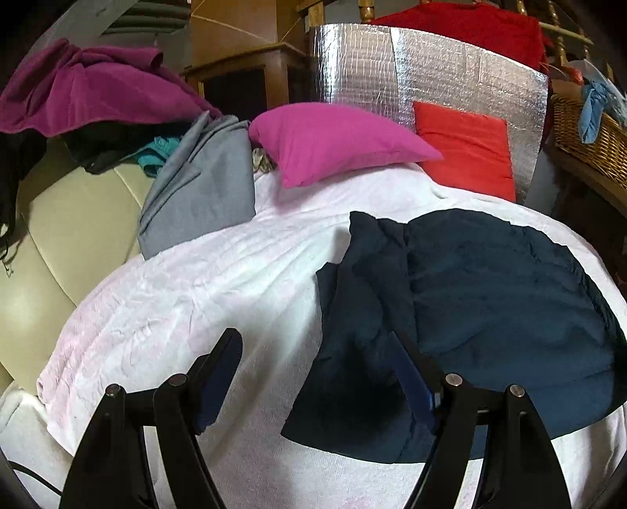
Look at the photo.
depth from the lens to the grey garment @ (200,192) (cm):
45.9
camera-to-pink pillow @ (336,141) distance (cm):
41.7
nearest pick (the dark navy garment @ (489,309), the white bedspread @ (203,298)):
dark navy garment
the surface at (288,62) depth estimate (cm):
63.0
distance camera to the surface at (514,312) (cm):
17.2
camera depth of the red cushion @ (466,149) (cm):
65.9
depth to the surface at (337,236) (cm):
39.7
